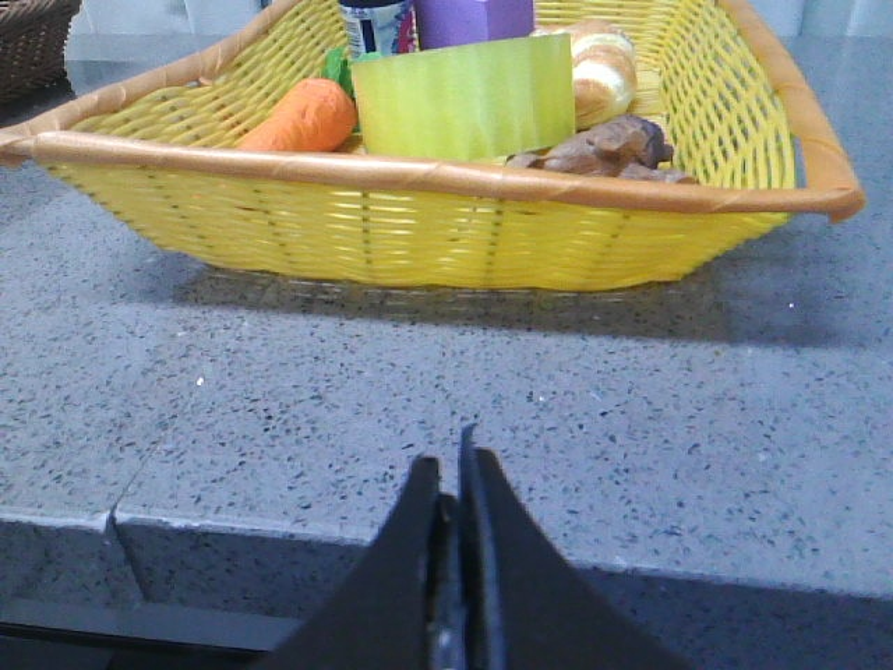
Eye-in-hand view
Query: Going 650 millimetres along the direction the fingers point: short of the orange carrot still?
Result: No
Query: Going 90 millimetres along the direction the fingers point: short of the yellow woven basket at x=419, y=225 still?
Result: Yes
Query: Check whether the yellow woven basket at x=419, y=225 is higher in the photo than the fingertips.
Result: Yes
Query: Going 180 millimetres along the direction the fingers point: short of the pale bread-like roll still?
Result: Yes
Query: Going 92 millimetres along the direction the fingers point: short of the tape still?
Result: Yes
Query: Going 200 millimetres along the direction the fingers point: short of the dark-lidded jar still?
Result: Yes
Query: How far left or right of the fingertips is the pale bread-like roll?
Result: Right by 86 millimetres
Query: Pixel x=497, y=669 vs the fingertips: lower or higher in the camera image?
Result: Lower
